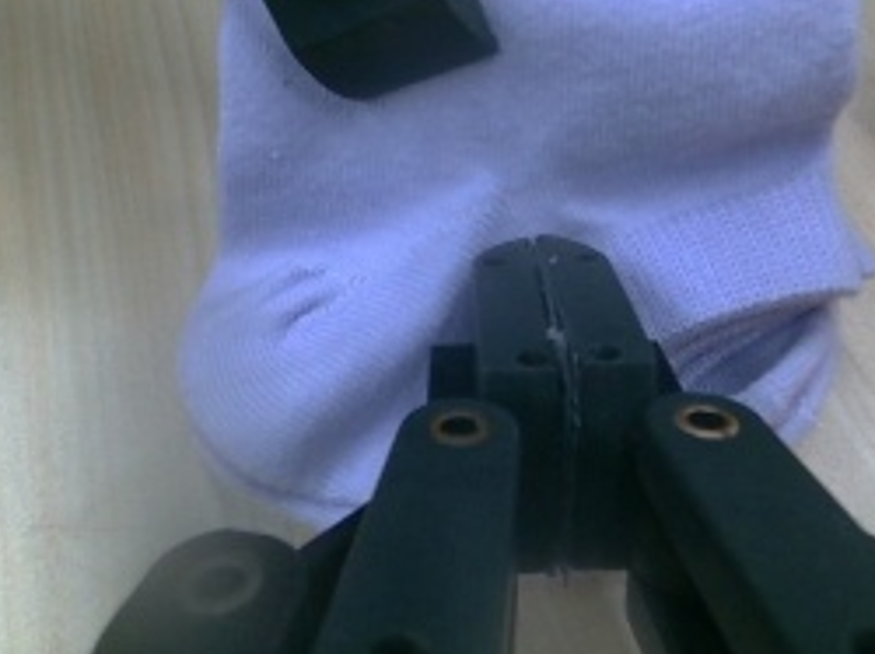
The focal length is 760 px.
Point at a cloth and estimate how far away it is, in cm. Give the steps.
Location: (631, 138)
Edge pixels: (217, 256), (829, 191)
Size in pixels = sqrt((829 - 217)**2 + (256 - 191)**2) = 615 px
True size ~ 7.8 cm
Distance from the camera = focal length * true size / size in pixels = 760 * 7.8 / 615 = 9.6 cm
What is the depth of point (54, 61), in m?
0.175
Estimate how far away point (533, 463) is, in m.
0.070
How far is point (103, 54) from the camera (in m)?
0.174
